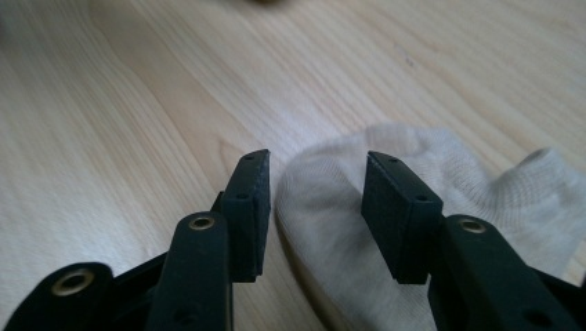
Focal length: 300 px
Depth estimate for the surface at 543,211, please. In millimeters, please. Roughly is fine. Digits only.
114
Can you tell me whether the surface at 478,137 or the surface at 249,17 is closer to the camera?
surface at 478,137
So how far away from us is the surface at 440,315 in this picture? In millimeters, please. Roughly is fine. Digits only.
66
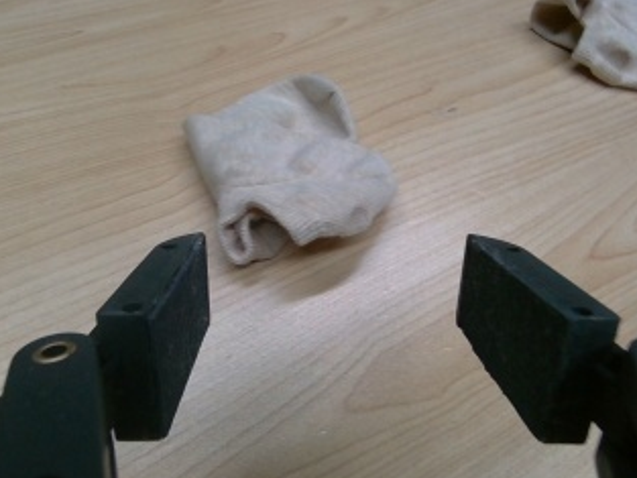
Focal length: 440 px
Depth estimate for the surface at 296,356, please. In millimeters, please. Roughly is fine. Digits only.
156
Can you tell me whether the surface at 165,444 or the surface at 159,80 is closer to the camera?
surface at 165,444
So how far away from us is the surface at 458,102 in this picture? In millimeters, please. Roughly is fine. Digits only.
258
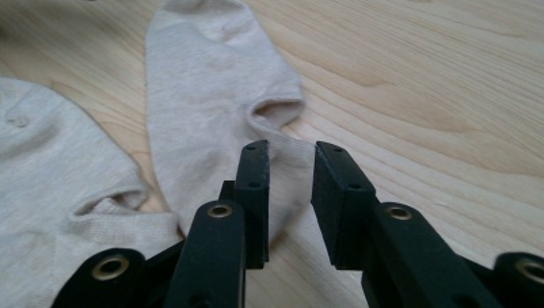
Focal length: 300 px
Depth estimate for the surface at 61,67, please. In millimeters, please. Roughly is fine. Digits only.
176
Can you tell me whether the surface at 513,202 or the surface at 437,22 is closer to the camera?
surface at 513,202
So how far away from us is the surface at 69,167 in this picture? In millimeters, please. Roughly is fine. Digits only.
139
